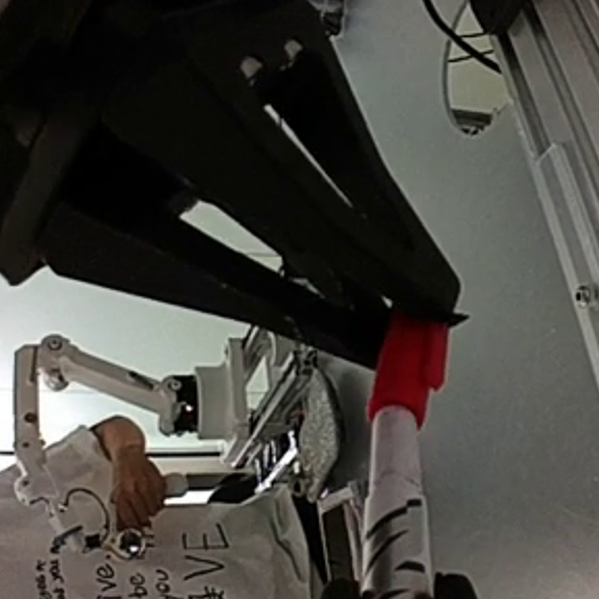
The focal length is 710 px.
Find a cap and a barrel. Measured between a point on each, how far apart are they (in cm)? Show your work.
Cap: at (409, 365), depth ≈ 13.7 cm
Barrel: at (396, 575), depth ≈ 9.2 cm
Gap across the image ≈ 2.2 cm
Depth gap = 13.7 - 9.2 = 4.5 cm
Total distance = sqrt(gap across the image^2 + depth gap^2) = sqrt(2.2^2 + 4.5^2) = 5.0 cm
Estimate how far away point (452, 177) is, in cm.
48.6
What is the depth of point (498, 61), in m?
0.43
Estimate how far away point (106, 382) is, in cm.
90.7
